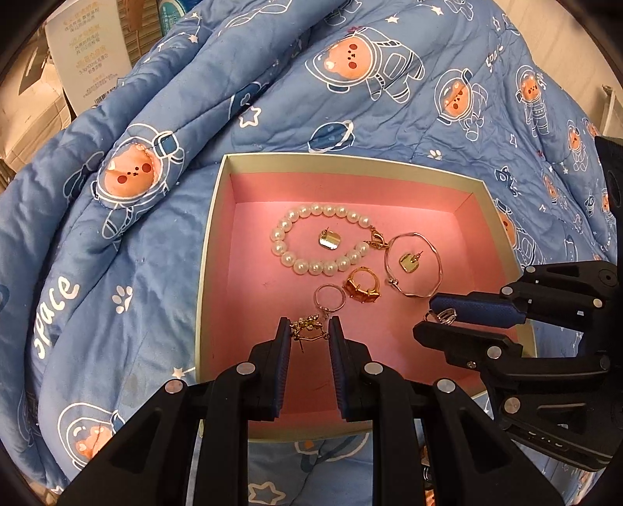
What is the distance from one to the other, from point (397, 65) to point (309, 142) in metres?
0.12

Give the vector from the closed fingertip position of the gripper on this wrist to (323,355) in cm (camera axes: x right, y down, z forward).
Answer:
(0.8, 2.1, 0.4)

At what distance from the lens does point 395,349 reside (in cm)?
14.1

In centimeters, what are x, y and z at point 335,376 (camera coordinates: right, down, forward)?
(1.0, 4.5, 8.6)

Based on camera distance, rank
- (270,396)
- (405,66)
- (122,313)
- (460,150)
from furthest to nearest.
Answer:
(460,150), (405,66), (122,313), (270,396)

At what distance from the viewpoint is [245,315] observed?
5.43 inches

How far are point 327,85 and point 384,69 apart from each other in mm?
57

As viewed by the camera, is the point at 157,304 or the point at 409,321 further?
the point at 409,321

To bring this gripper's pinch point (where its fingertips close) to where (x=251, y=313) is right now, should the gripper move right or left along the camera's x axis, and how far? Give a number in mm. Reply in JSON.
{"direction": "left", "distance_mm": 36}

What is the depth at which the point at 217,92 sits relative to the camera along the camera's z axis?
0.429 ft

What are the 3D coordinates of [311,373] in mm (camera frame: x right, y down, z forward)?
(0, 65, 129)

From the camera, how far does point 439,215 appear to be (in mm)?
189

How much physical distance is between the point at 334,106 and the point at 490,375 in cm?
22.2

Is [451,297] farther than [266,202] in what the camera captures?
No

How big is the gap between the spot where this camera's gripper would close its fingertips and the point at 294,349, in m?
0.02

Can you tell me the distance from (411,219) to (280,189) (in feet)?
0.35

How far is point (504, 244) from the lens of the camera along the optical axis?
0.13 meters

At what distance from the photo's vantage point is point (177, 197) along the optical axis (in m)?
0.16

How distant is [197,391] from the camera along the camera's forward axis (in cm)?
7.1

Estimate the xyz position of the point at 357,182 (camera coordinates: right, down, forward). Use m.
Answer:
(0.033, -0.055, 0.158)

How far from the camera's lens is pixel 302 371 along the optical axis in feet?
0.42

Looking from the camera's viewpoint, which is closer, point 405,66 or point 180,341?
point 180,341

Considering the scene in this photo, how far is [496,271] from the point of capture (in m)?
0.14

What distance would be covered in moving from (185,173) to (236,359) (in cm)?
14.9

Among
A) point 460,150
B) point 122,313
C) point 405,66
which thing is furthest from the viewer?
point 460,150

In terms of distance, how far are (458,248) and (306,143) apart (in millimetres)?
166

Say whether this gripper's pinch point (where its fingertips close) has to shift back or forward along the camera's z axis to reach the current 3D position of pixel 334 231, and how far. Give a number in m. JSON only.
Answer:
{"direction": "forward", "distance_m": 0.038}
